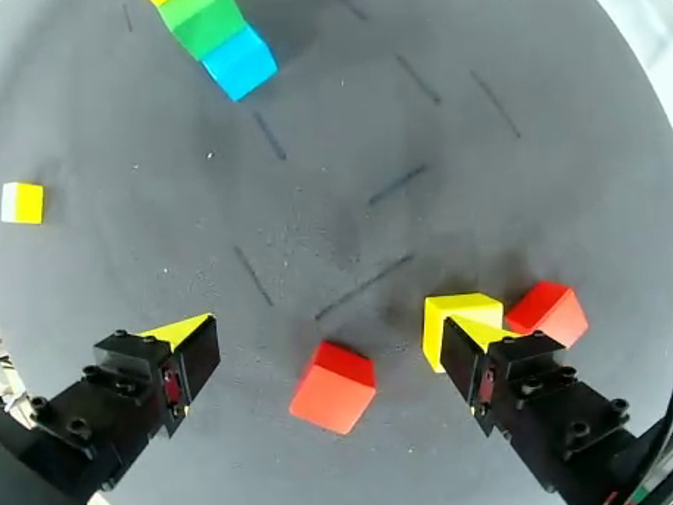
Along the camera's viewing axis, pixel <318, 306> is 156 millimeters out.
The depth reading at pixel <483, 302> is 129 millimeters.
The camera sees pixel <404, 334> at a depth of 155 millimeters.
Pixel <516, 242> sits 148 millimeters from the camera.
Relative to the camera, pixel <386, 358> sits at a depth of 156 millimeters.
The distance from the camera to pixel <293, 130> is 149 millimeters.
